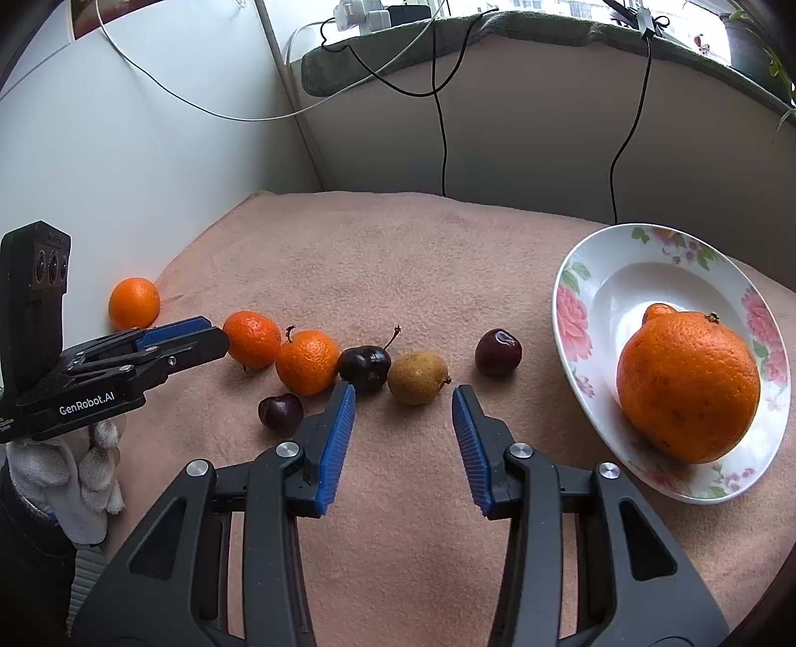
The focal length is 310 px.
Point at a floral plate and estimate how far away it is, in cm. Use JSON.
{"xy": [626, 268], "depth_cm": 15.6}
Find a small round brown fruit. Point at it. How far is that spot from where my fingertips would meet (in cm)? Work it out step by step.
Where the fingertips would meet: at (402, 398), depth ≈ 12.9 cm
Small round brown fruit: at (498, 351), depth ≈ 14.5 cm
Ahead = object depth − fingertip depth = 14.5 − 12.9 = 1.6 cm
Right of the fingertips ≈ 4.7 cm
Down from the fingertips ≈ -1.8 cm
Total distance = √(ahead² + right² + down²) = √(1.6² + 4.7² + (-1.8)²) = 5.3 cm
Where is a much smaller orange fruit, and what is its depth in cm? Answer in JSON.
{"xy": [255, 338], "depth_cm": 17.4}
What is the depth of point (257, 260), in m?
0.283
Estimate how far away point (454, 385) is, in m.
0.155
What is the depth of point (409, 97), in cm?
33.3
